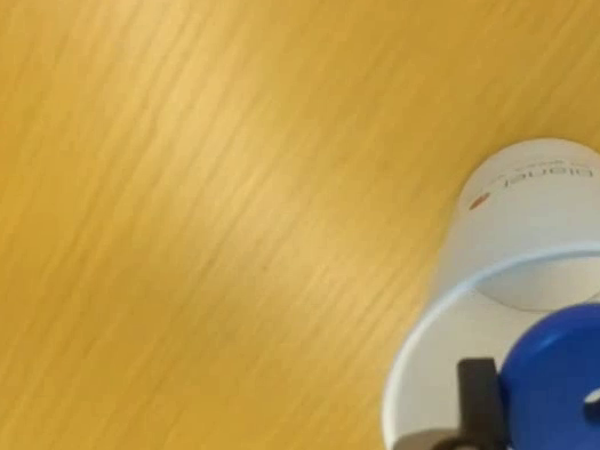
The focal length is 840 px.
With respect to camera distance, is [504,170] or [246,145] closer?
[504,170]

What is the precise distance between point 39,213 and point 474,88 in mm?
156

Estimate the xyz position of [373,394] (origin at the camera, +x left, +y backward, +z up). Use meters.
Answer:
(-0.028, -0.319, -0.065)

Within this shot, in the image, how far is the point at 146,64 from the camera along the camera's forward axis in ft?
0.914

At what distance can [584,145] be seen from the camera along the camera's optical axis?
25.9 cm

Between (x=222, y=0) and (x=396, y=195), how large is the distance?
0.262ft

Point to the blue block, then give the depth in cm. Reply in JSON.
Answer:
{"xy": [594, 351], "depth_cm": 14.9}

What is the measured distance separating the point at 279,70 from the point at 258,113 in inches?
0.63

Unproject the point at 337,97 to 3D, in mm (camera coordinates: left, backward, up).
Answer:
(-13, -270, 40)

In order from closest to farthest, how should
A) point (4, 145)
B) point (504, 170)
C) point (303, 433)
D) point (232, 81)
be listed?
point (504, 170) < point (232, 81) < point (4, 145) < point (303, 433)

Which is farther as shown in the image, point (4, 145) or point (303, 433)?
point (303, 433)

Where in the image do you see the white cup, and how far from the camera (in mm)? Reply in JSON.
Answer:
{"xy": [535, 203], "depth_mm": 193}

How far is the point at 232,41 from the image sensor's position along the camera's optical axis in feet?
0.884

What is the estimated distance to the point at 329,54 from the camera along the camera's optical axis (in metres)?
0.265

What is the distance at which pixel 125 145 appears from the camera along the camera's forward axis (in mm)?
292

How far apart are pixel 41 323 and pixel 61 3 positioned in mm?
120

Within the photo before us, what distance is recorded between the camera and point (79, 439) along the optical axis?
0.354 metres

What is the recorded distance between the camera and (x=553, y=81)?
0.831ft

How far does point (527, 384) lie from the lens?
151 mm
